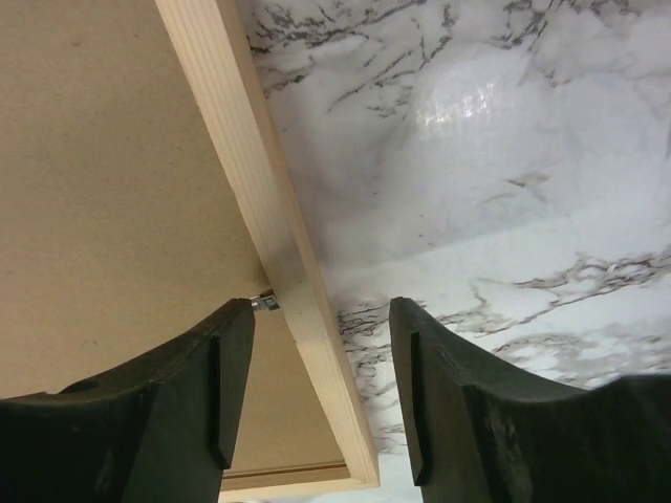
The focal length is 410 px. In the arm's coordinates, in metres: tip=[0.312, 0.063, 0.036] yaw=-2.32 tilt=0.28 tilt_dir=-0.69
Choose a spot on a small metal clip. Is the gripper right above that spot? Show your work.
Small metal clip: at (264, 301)
Spot straight below the gripper: (322, 292)
Error right in the image ~ -0.025 m
Error up in the image ~ -0.014 m
Image right, in the arm's axes = (cos(yaw), sin(yaw)) = (cos(-2.32), sin(-2.32)) = (-0.681, -0.732)
Image up, in the arm's axes = (-sin(yaw), cos(yaw)) = (0.732, -0.681)
Move = error right * image right + error up * image up = -0.025 * (-0.681, -0.732) + (-0.014) * (0.732, -0.681) = (0.007, 0.028) m
Target = tip + move = (0.312, 0.063) + (0.007, 0.028) = (0.319, 0.091) m
Distance to move = sqrt(0.007**2 + 0.028**2) = 0.029 m
Lined up (within 0.02 m)? 0.029 >= 0.02, so no
